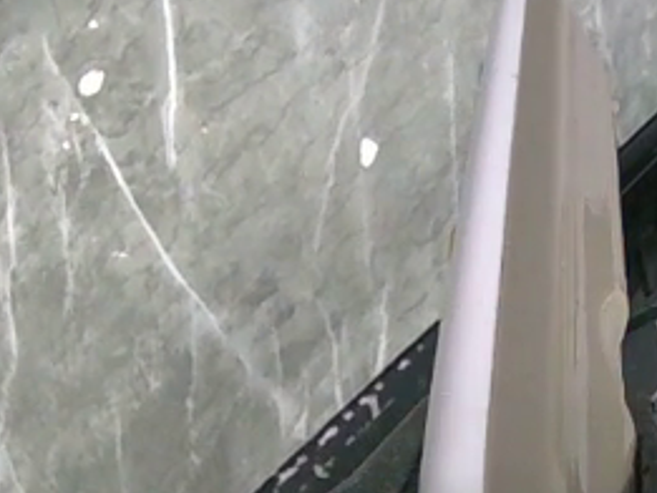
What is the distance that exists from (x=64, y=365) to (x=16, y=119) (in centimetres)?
6.4

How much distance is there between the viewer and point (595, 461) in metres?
0.105

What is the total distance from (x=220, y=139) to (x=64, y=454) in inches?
3.92

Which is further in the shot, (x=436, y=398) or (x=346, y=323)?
(x=346, y=323)

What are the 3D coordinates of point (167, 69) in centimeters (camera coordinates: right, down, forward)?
(-4.3, -5.0, 32.8)

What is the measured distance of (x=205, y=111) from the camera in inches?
13.28

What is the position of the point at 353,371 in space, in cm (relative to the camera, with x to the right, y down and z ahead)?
(1.0, 4.3, 38.5)

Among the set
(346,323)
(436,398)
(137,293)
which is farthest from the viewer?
(346,323)

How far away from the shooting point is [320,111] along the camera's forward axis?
371 millimetres

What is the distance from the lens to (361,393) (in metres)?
0.389

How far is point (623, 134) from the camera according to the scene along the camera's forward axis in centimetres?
51.3

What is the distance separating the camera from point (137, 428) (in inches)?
12.81

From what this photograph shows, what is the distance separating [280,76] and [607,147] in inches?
8.12

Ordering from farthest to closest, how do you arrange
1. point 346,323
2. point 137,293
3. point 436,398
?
1. point 346,323
2. point 137,293
3. point 436,398

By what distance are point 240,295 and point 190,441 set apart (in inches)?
1.82

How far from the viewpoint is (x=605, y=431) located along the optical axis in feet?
0.361

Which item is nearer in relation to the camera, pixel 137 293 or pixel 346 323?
pixel 137 293

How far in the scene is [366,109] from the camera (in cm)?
38.5

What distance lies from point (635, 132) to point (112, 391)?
0.999ft

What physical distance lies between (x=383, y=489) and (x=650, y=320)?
0.446 meters

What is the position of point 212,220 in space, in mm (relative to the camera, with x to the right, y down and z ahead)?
(-32, -7, 340)

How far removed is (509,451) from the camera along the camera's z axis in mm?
100
